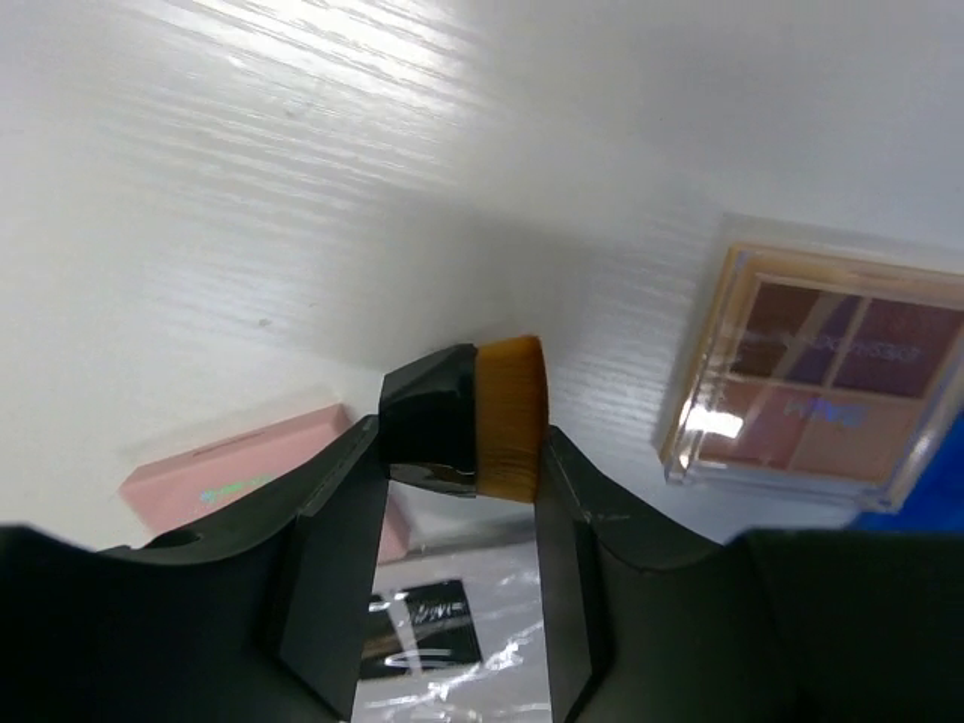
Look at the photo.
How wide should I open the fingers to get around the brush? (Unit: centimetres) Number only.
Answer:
3.9
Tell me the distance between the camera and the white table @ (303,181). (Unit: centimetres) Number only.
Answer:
14.0
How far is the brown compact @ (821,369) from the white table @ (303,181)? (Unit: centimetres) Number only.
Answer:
13.6
